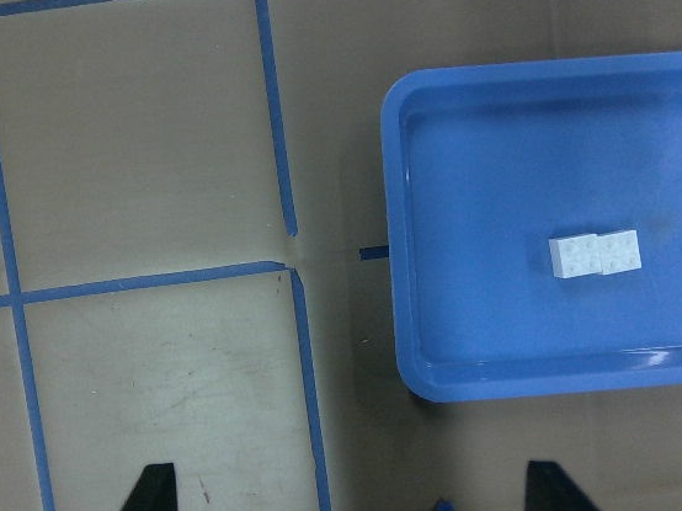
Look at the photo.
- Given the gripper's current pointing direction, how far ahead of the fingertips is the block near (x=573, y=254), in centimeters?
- 31 cm
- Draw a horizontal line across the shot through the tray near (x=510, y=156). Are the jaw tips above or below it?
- below
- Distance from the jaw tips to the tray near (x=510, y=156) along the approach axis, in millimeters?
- 332 mm
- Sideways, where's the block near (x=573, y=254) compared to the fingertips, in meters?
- right by 0.20 m
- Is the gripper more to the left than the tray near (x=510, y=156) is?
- yes
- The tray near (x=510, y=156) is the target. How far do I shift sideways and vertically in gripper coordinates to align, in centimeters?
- right by 16 cm, up by 11 cm
